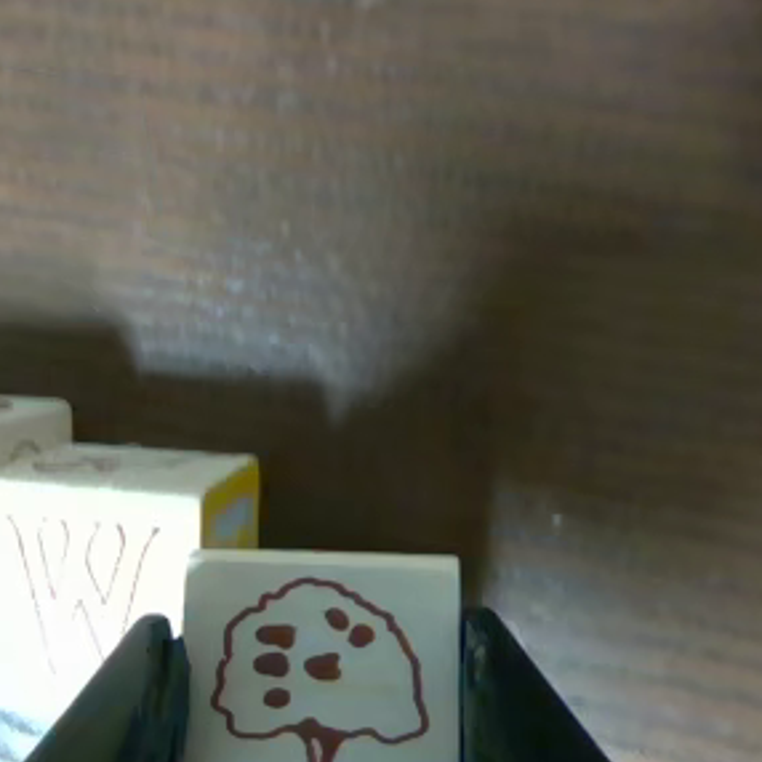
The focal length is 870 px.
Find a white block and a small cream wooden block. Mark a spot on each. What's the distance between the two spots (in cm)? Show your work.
White block: pixel (94, 512), depth ≈ 10.5 cm
Small cream wooden block: pixel (321, 630), depth ≈ 8.7 cm
Difference across the image ≈ 2.8 cm
Depth difference = 10.5 − 8.7 = 1.8 cm
Total distance = √(difference across the image² + depth difference²) = √(2.8² + 1.8²) = 3.3 cm
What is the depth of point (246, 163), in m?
0.130
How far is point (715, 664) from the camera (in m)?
0.121
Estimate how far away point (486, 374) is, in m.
0.125
